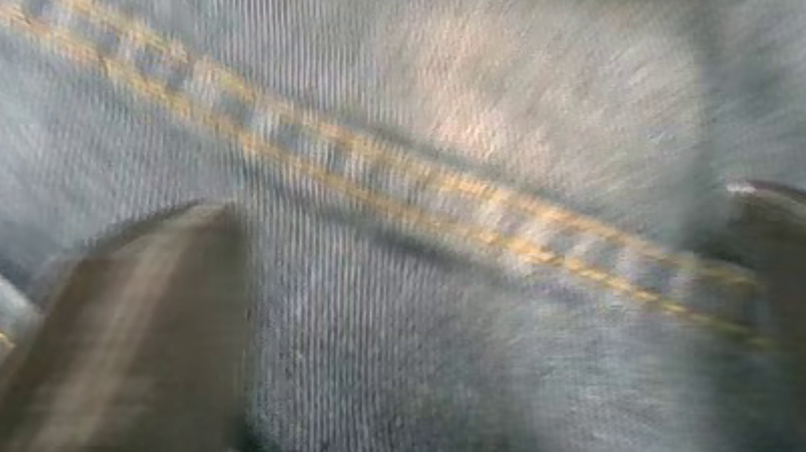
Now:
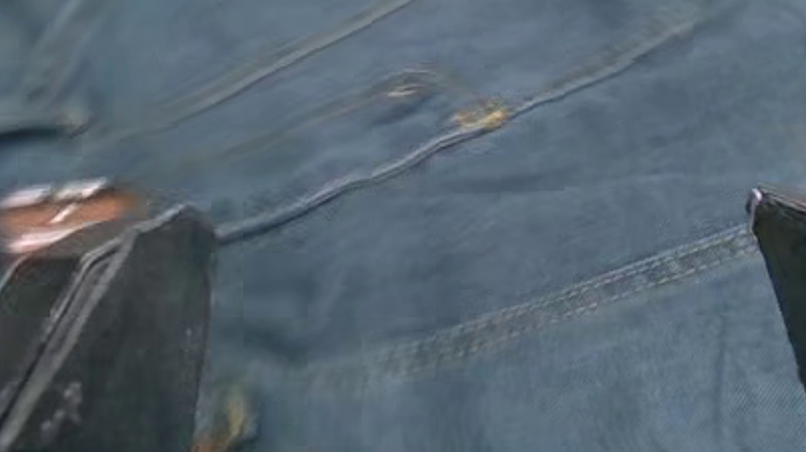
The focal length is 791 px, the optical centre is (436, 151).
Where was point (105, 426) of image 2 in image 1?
on the gripper
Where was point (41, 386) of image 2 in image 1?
on the gripper
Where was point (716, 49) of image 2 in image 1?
out of view
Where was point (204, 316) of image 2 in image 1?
on the gripper
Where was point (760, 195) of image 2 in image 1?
on the gripper
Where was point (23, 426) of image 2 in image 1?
on the gripper
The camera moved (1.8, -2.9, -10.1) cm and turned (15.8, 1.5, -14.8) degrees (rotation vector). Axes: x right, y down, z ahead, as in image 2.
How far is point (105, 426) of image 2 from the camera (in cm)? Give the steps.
Match in image 1: it moves with the camera, so can't triangulate
Estimated depth ≈ 6.5 cm
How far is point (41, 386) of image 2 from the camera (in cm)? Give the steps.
Match in image 1: it moves with the camera, so can't triangulate
Estimated depth ≈ 5.9 cm
